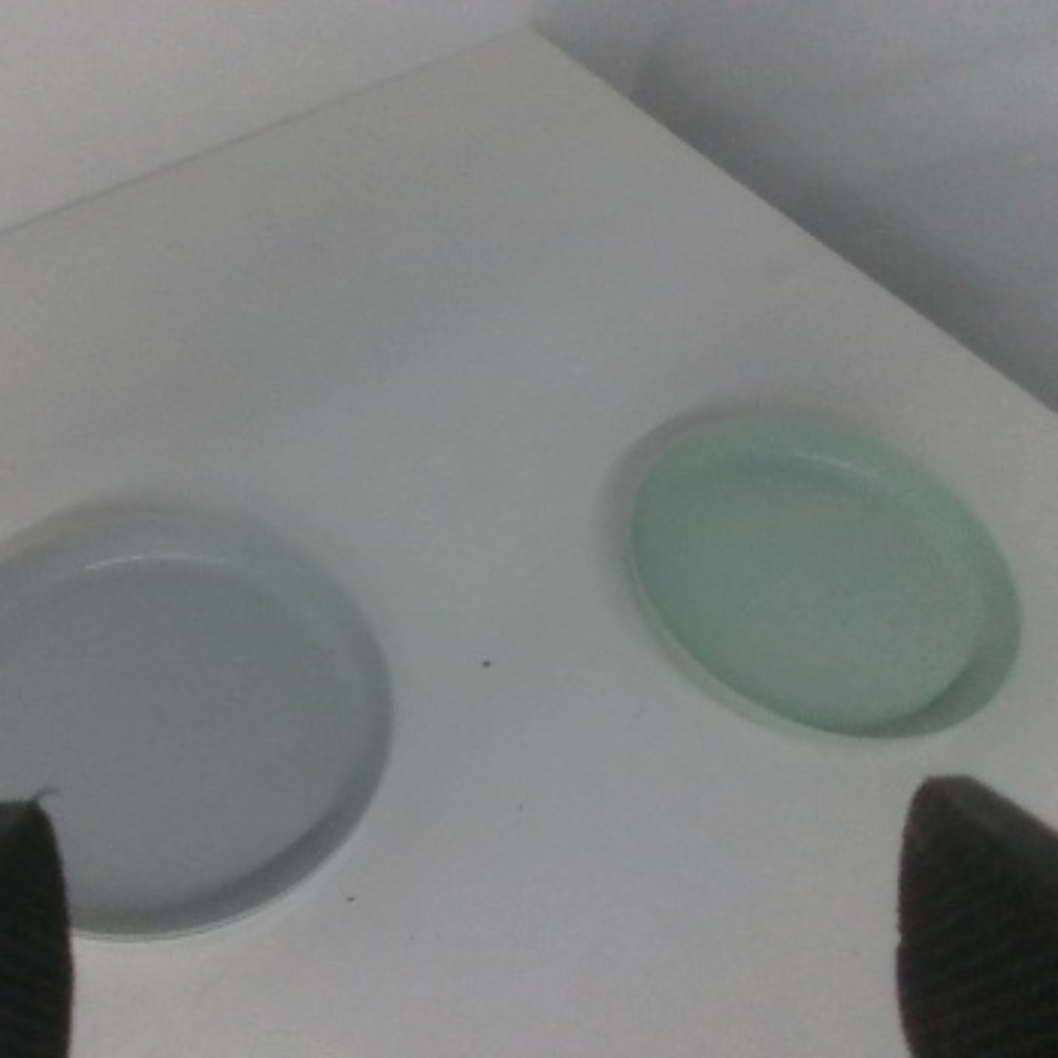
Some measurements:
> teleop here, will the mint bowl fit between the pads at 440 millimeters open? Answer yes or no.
Yes.
